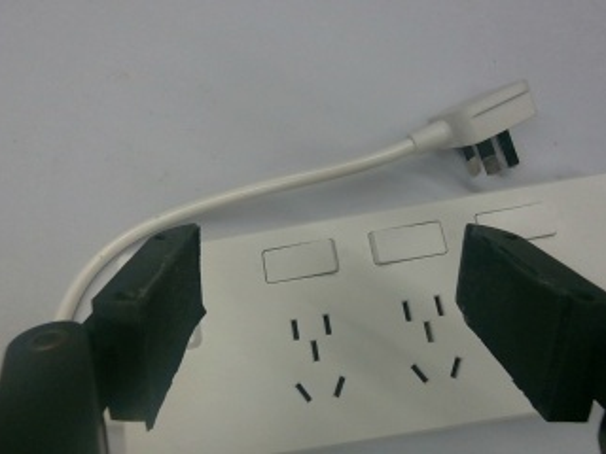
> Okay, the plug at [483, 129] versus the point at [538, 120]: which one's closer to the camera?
the plug at [483, 129]
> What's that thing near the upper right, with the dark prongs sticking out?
It's a white three-pin electrical plug.
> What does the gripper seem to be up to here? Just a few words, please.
Reaching for a power strip
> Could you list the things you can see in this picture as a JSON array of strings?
["white power strip", "white power cord", "white three-pin plug", "black gripper fingers", "pale grey surface"]
